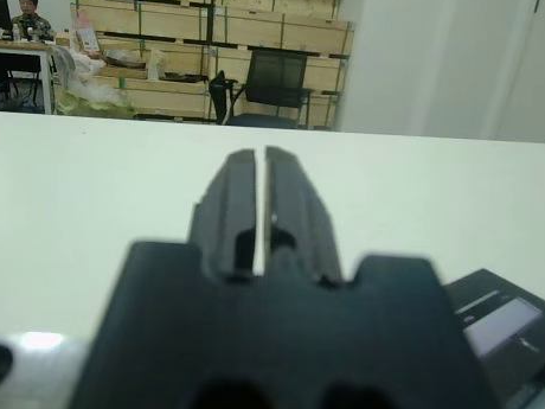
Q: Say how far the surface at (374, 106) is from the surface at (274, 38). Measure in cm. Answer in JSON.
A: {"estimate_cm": 93.1}
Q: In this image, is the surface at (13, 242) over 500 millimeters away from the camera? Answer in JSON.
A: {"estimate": false}
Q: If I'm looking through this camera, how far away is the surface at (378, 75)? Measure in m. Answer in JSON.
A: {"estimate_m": 2.573}
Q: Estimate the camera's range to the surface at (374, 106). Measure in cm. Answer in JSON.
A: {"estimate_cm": 266.5}
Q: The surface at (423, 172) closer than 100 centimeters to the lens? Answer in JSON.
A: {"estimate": true}
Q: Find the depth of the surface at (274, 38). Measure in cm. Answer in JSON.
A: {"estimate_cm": 262.8}
